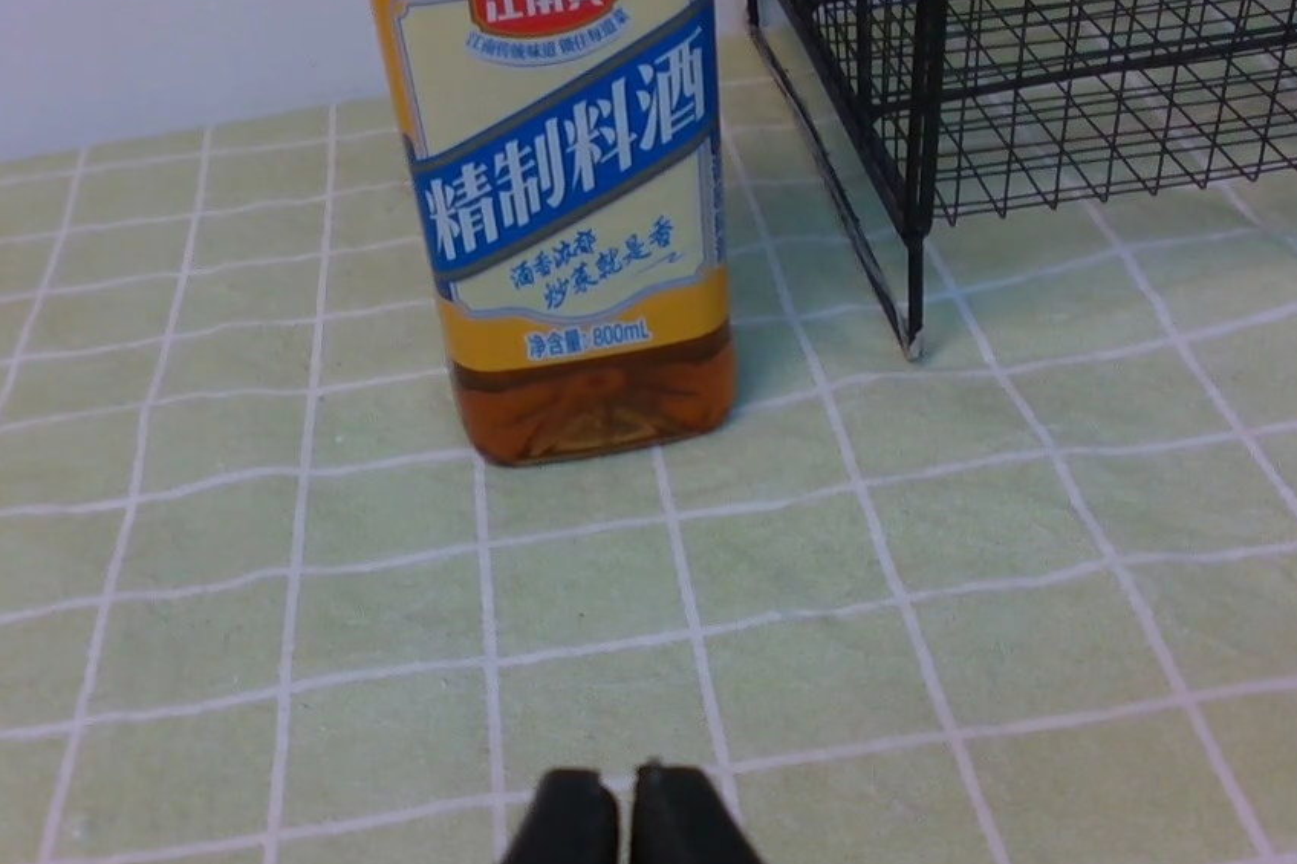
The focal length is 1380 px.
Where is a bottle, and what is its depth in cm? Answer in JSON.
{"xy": [548, 51], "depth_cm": 29.9}
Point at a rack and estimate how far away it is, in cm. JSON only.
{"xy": [1207, 104], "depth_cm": 46.2}
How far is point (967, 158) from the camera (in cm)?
42.5
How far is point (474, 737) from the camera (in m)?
0.30
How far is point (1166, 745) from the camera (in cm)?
28.0
